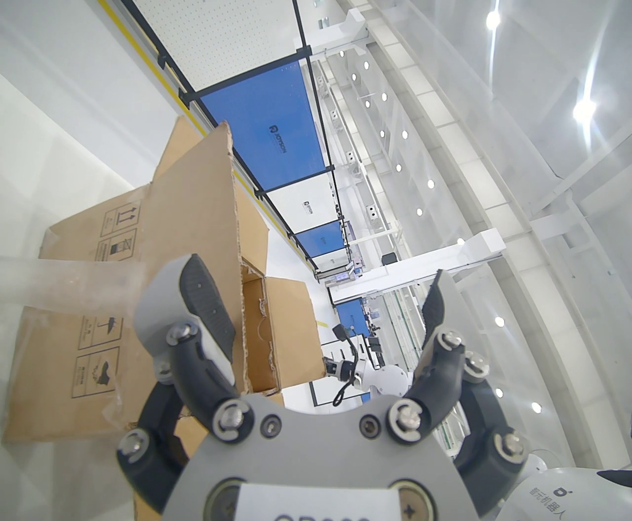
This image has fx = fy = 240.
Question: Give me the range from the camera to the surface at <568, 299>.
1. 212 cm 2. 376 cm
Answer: 2.

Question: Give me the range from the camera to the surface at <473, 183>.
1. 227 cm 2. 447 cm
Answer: 2.

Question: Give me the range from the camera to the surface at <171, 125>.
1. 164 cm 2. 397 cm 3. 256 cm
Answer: 1.

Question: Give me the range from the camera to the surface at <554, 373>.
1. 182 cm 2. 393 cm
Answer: 2.

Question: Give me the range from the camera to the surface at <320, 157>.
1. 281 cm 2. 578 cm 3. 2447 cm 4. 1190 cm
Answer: 1.

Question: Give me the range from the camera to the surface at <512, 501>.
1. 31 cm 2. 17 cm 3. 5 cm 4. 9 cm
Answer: 1.

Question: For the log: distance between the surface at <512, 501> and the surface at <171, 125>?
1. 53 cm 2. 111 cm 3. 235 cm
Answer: 3.

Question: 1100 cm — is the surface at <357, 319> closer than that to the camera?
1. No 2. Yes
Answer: 2.

